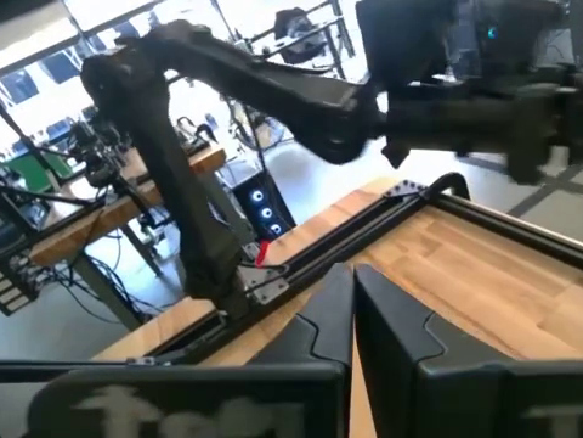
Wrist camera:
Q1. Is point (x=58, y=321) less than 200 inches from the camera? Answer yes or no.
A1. Yes.

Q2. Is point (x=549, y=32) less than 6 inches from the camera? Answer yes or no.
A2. No.

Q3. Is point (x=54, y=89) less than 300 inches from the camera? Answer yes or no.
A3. Yes.

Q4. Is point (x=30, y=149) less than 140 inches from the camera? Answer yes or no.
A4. Yes.

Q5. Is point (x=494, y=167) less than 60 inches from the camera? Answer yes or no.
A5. No.

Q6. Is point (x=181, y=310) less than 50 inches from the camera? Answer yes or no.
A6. Yes.

